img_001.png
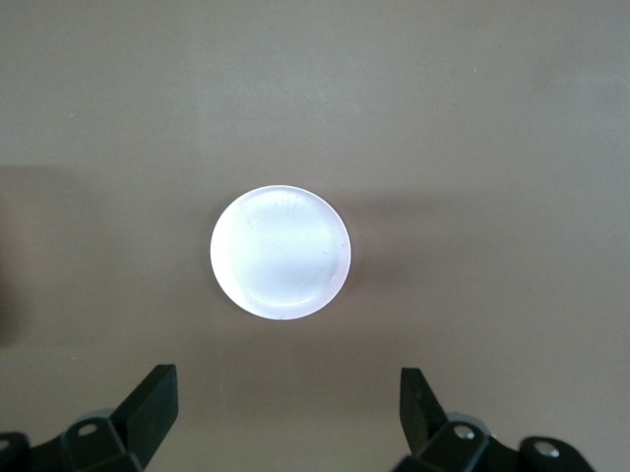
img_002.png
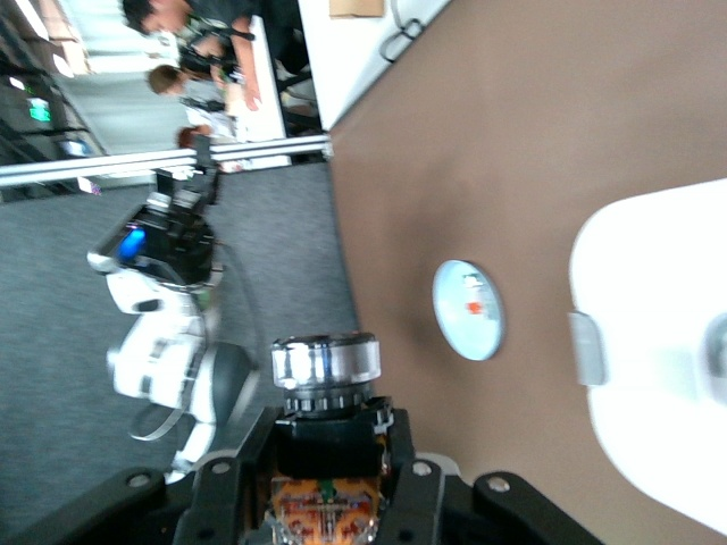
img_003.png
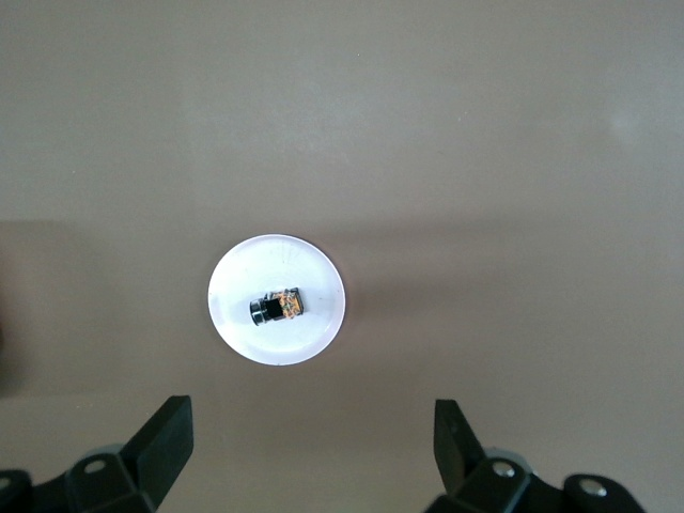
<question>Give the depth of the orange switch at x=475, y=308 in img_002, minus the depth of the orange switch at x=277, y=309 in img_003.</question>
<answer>221 mm</answer>
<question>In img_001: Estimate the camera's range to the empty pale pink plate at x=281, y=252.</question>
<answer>514 mm</answer>
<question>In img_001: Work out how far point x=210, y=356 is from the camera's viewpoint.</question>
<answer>554 mm</answer>
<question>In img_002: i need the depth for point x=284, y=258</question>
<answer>1361 mm</answer>
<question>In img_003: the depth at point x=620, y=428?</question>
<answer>614 mm</answer>
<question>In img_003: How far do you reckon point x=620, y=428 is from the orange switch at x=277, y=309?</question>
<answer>541 mm</answer>
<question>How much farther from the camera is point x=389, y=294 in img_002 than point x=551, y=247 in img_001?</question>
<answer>609 mm</answer>
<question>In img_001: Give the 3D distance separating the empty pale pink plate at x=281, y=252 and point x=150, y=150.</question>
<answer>213 mm</answer>
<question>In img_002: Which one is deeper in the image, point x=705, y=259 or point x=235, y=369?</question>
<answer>point x=235, y=369</answer>
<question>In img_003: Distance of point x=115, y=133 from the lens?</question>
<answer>529 mm</answer>
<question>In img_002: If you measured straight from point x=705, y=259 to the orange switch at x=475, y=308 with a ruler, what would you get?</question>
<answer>502 mm</answer>
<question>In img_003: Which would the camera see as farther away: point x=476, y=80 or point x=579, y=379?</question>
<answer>point x=579, y=379</answer>
